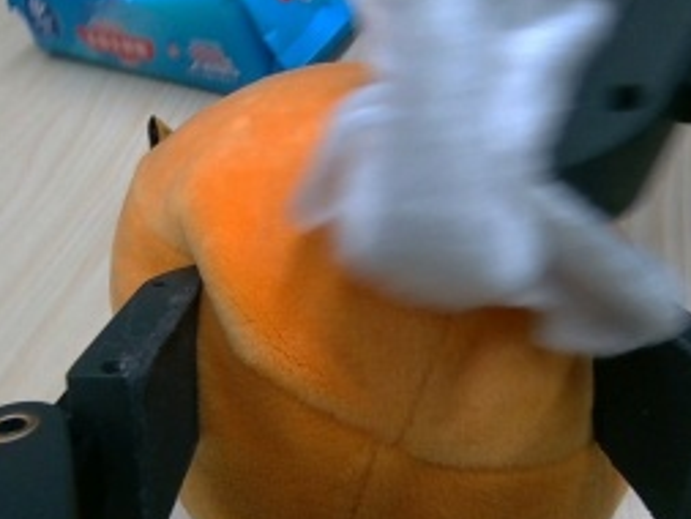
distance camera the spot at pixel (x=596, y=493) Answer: 87 millimetres
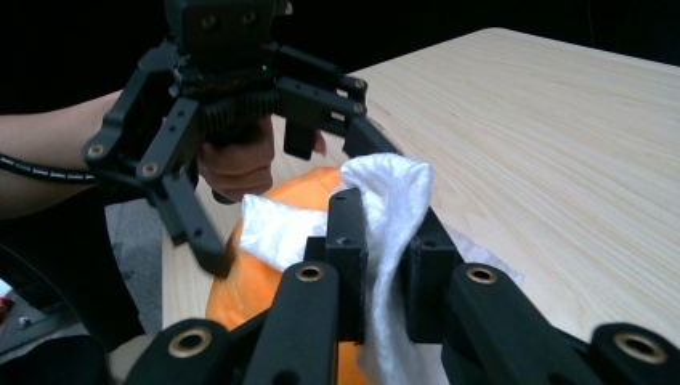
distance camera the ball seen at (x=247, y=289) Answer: 117 millimetres
